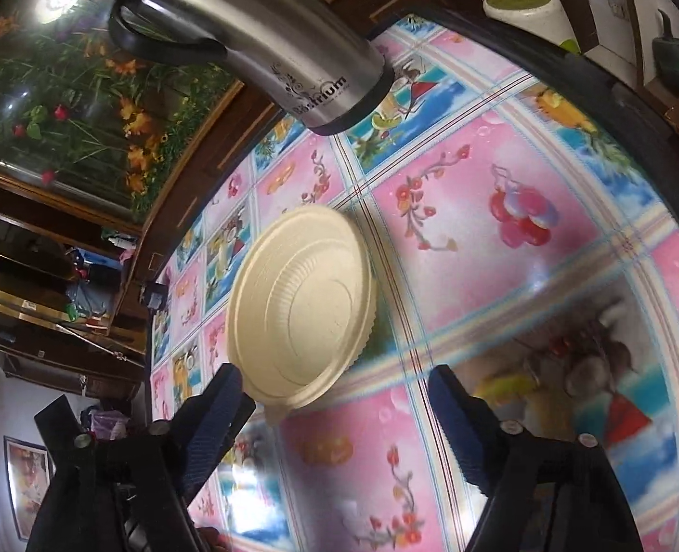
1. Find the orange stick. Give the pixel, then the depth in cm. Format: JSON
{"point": null, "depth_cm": null}
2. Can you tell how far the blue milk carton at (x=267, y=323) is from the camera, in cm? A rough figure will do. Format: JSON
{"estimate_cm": null}
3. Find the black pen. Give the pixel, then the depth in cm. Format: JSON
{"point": null, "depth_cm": null}
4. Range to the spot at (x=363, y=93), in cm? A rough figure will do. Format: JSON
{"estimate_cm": 25}
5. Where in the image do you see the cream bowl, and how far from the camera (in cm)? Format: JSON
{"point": [302, 308], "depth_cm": 24}
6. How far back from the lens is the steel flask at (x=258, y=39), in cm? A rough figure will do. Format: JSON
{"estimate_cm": 19}
